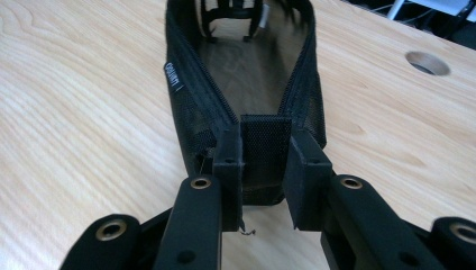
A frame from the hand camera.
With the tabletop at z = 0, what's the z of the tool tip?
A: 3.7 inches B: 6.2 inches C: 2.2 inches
C
